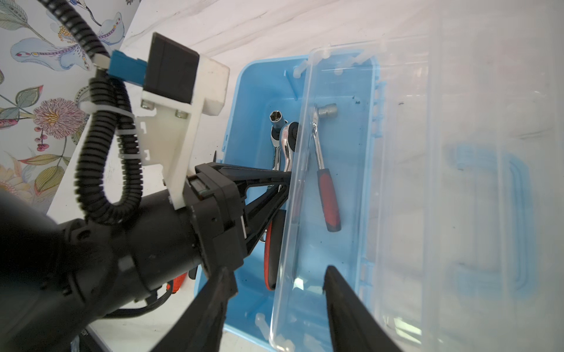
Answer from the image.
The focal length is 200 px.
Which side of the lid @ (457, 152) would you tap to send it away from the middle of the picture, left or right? left
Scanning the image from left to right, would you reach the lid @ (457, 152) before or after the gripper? after
